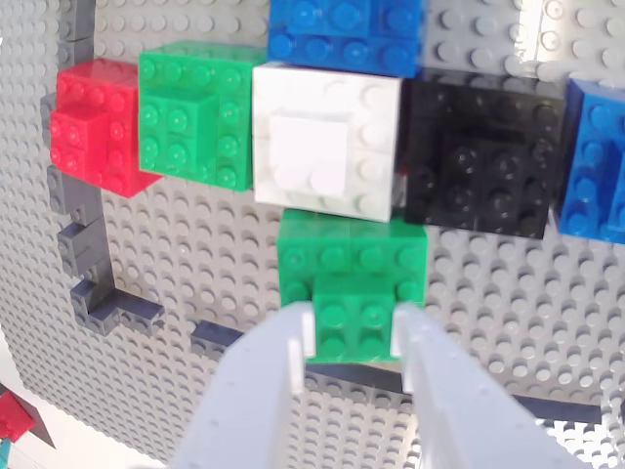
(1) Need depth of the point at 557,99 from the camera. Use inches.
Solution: Around 3.9 inches.
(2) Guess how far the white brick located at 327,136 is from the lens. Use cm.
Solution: 11.1 centimetres, roughly.
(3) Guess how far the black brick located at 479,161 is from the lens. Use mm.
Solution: The camera is 106 millimetres from the black brick located at 479,161.
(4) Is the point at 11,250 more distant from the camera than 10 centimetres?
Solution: yep
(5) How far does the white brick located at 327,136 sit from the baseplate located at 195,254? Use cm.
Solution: It comes to 7.9 centimetres.
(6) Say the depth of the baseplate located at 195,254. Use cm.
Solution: Roughly 16.9 centimetres.
